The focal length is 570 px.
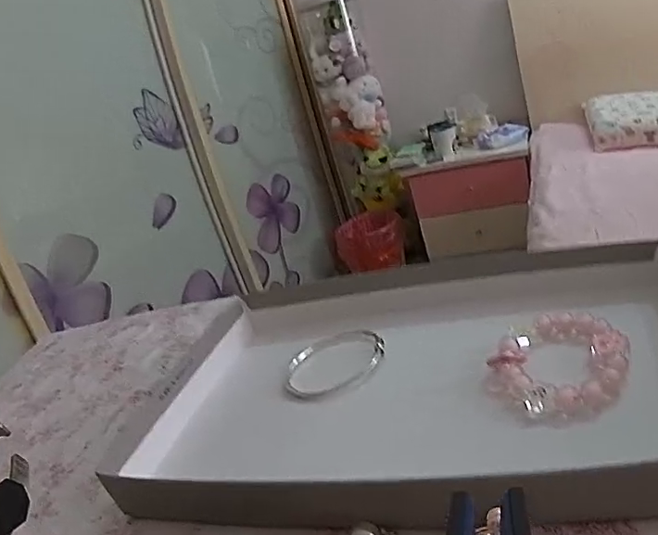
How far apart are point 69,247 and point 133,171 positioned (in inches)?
12.64

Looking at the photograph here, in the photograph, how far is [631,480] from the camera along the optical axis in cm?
17.8

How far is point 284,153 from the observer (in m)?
2.222

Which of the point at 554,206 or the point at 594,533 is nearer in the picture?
the point at 594,533

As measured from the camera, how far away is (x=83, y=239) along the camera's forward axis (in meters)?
1.304

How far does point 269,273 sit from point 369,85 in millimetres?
836

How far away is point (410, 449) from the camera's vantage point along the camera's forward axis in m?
0.281

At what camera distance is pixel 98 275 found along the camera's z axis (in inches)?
52.61

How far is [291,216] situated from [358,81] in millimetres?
585

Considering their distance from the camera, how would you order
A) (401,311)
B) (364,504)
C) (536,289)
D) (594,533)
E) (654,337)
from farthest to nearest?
(401,311), (536,289), (654,337), (364,504), (594,533)

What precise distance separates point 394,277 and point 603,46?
1.956 m

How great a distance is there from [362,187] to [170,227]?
95.6cm

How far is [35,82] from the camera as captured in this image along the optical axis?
119.5 cm

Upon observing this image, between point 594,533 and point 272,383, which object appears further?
point 272,383

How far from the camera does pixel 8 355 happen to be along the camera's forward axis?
1.015 metres

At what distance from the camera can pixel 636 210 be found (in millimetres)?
1203

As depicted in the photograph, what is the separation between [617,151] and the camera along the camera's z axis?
1611mm

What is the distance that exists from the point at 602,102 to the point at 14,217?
1850 mm

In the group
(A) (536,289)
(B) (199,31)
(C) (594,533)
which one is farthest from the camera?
(B) (199,31)

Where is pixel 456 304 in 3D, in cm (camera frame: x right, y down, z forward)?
(9.0, 2.6, 39.6)

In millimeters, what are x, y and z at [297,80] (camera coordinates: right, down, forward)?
(-165, -796, 2367)

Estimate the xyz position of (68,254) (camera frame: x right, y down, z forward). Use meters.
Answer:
(-0.621, -0.052, 1.252)

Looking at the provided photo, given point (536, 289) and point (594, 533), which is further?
point (536, 289)
